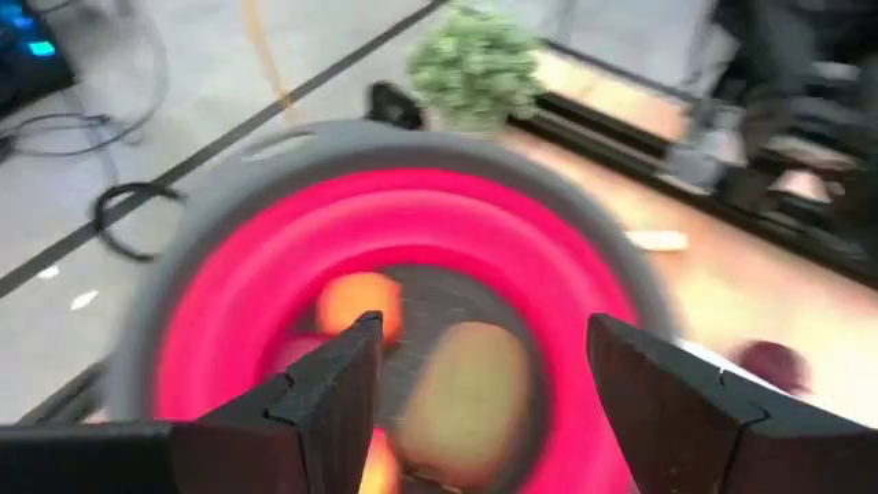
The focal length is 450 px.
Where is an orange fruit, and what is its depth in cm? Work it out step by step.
Pixel: (361, 292)
Endpoints: (319, 298), (400, 311)
Size in pixels = √((400 − 319)² + (311 − 298)²) = 82 px
Actual size ≈ 4.1 cm
Distance = focal length × actual size ÷ size in pixels = 450 × 4.1 ÷ 82 = 22.5 cm
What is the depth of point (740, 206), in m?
0.472
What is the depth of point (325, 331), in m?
0.211
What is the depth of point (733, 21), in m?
0.482
